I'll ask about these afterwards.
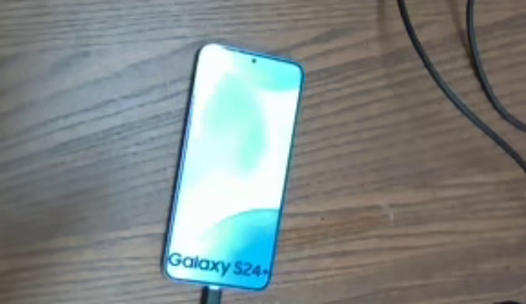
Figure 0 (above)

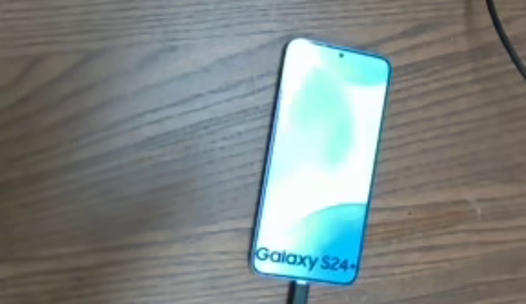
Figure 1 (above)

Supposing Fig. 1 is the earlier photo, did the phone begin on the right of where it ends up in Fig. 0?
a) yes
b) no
a

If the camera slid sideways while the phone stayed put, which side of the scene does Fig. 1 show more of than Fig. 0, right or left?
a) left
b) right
a

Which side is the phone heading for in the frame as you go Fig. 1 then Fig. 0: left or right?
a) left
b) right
a

